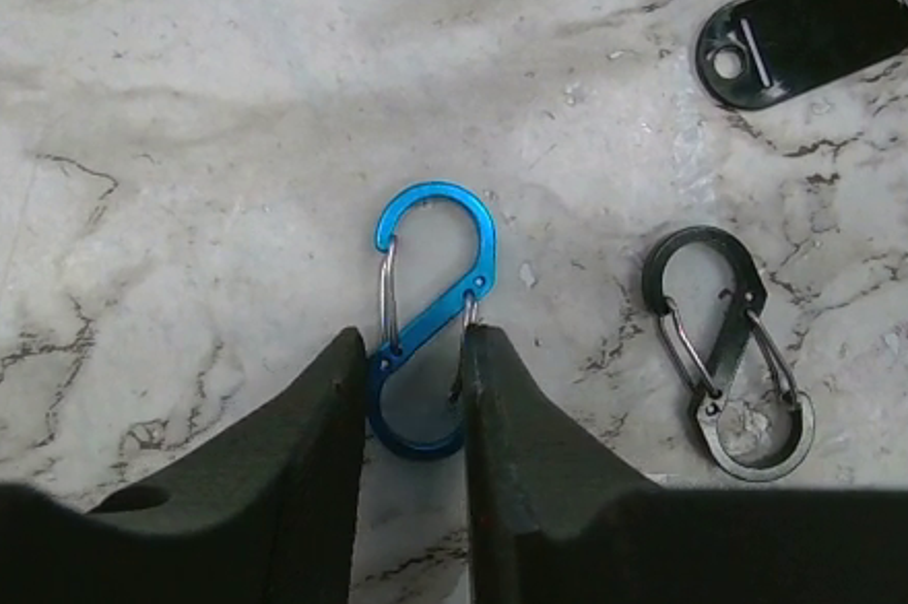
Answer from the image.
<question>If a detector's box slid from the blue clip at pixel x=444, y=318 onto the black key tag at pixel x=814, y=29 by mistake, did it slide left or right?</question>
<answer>Right.</answer>
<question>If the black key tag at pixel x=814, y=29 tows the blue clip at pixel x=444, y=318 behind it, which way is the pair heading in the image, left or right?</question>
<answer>Right.</answer>
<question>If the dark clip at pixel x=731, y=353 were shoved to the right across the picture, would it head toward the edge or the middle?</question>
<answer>The edge.</answer>
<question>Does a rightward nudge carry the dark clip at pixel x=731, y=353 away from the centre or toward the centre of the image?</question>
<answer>Away from the centre.</answer>
